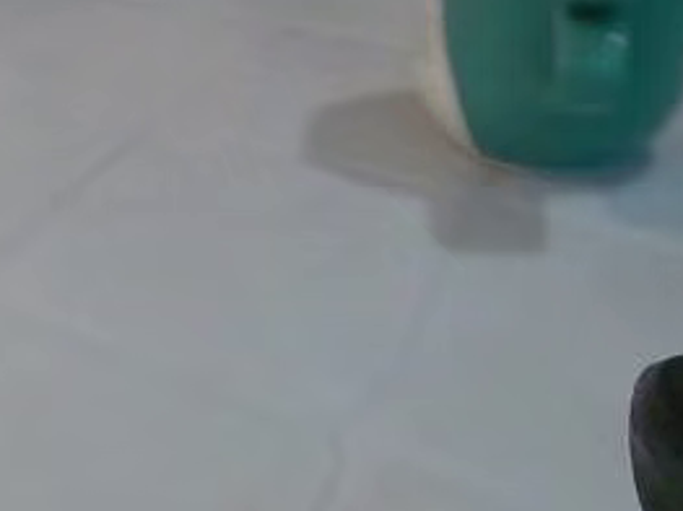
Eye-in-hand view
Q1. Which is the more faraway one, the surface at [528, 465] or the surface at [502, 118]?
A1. surface at [502, 118]

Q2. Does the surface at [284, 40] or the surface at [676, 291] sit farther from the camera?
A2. surface at [284, 40]

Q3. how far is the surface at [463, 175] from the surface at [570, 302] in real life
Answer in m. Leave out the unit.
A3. 0.069

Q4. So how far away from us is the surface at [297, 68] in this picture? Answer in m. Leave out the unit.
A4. 0.391

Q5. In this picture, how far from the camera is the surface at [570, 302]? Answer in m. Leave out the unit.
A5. 0.262

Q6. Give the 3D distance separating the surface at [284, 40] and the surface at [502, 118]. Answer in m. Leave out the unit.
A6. 0.145

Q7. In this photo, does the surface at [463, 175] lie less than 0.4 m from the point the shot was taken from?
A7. Yes.

